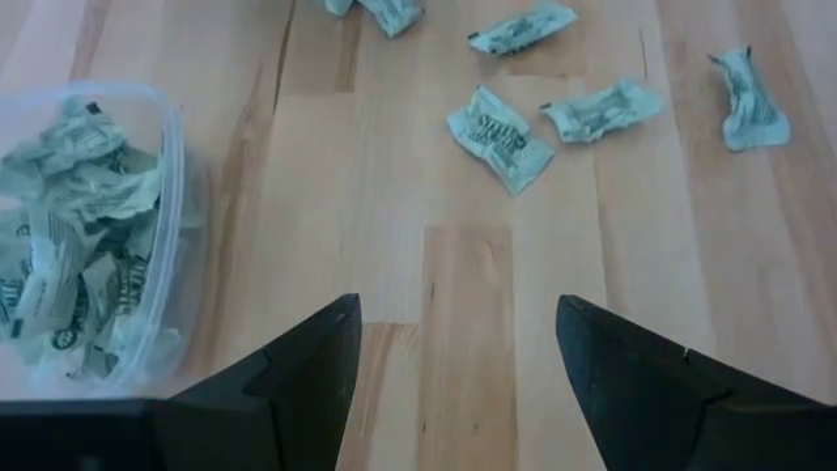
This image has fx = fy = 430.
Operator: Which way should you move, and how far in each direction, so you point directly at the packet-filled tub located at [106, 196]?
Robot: 14.6 cm left, 1.1 cm up
